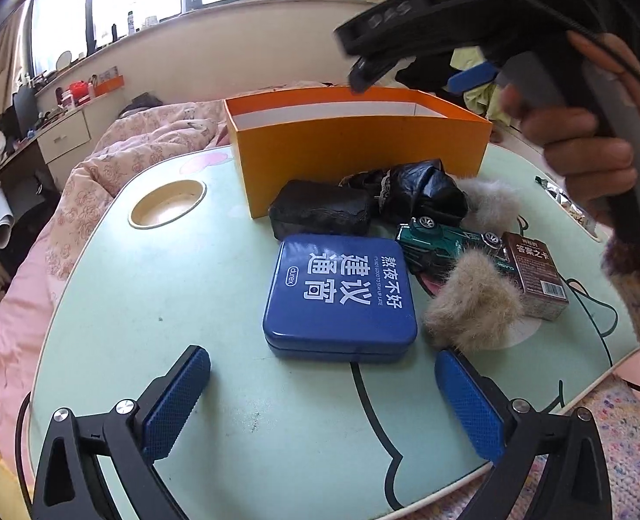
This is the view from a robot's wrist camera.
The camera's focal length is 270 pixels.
Looking at this photo, what's the depth of pixel <372, 420>? (Unit: cm)
Answer:
9.3
Estimate the extra distance from the camera to pixel <263, 48> compared with pixel <166, 182>. (Unit: cm)
Answer:
77.6
How far from the camera would you say pixel <385, 244> is? (Unit: cm)
Answer:
13.7
Pixel <372, 420> and pixel <282, 494>: distance? (Unit: cm)
Answer:
4.8
Can you tell how much farther the camera is from pixel <249, 242> than from pixel <282, 494>? (Unit: cm)
Answer:
10.0
Pixel <274, 491> is how far from the camera? (Unit: cm)
Answer:
7.2
Find the real distance, not the image one, between pixel <249, 242> and pixel <274, 491>. (Unit: cm)
Answer:
14.2
